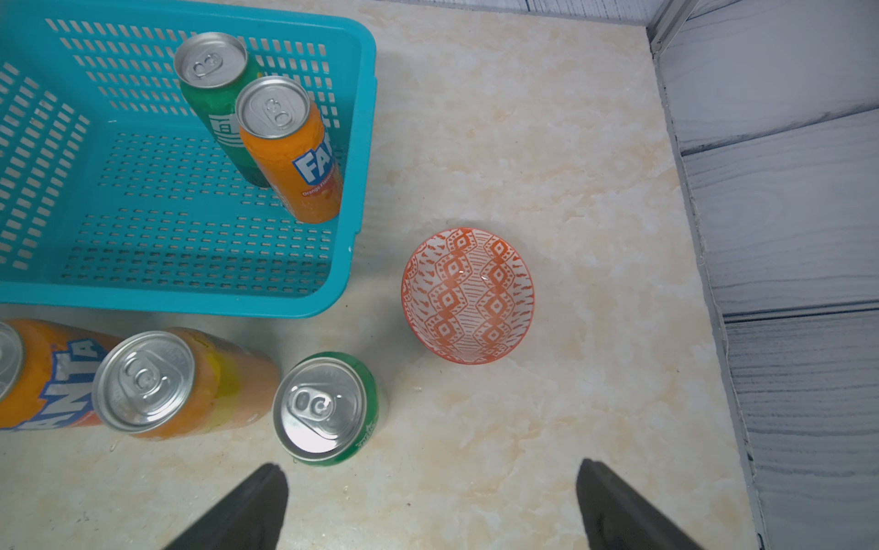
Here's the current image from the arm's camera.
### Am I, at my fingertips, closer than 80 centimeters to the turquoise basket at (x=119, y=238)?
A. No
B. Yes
B. Yes

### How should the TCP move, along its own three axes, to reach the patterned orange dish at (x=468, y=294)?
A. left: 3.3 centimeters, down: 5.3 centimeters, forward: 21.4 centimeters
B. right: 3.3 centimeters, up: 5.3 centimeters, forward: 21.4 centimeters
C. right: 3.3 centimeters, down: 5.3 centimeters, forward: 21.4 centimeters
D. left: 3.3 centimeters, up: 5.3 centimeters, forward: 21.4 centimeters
C. right: 3.3 centimeters, down: 5.3 centimeters, forward: 21.4 centimeters

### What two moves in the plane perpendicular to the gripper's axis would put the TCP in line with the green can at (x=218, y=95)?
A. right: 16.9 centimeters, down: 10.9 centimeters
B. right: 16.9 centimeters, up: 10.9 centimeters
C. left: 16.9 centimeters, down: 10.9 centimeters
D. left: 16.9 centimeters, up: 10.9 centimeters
D. left: 16.9 centimeters, up: 10.9 centimeters

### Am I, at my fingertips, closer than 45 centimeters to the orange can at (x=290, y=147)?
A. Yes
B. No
A. Yes

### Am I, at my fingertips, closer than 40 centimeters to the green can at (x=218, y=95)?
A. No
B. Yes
B. Yes

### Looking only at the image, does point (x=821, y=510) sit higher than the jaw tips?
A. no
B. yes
A. no

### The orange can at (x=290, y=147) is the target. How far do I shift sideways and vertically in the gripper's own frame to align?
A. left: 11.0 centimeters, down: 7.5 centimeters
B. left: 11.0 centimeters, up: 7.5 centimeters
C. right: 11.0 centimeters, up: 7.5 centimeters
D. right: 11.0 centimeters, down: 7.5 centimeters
B. left: 11.0 centimeters, up: 7.5 centimeters

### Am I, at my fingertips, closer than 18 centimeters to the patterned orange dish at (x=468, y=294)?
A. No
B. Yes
A. No

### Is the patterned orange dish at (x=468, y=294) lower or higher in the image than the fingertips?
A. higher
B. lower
A. higher

